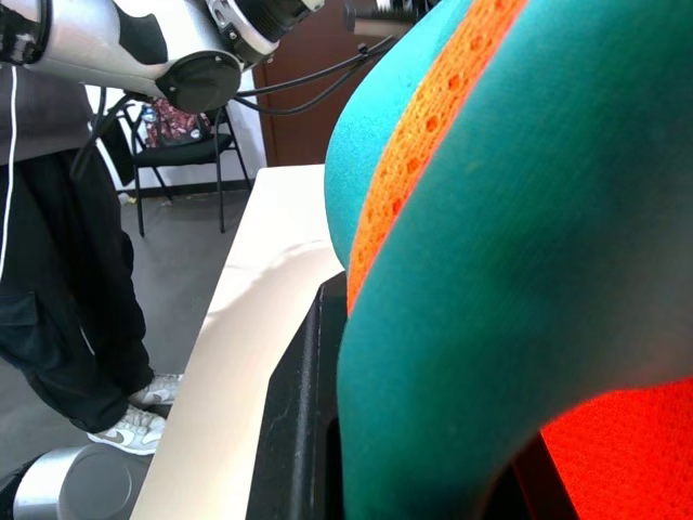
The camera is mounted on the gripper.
**Between point [274, 252] and point [65, 285], which is further from where the shot was taken?
(A) point [274, 252] (B) point [65, 285]**
B

**Which is farther from the spot the photo was taken from, point [499, 105] or point [67, 381]?
(A) point [67, 381] (B) point [499, 105]**
A

**Point [57, 501]: less than 35in from camera?
(A) Yes (B) No**
A

**Judge whether point [131, 29] lies more than 5in away from the camera.
(A) Yes (B) No**
A

**Please tell me the depth of point [121, 64] as seen from the camera.
(A) 12.4in (B) 21.2in**
A

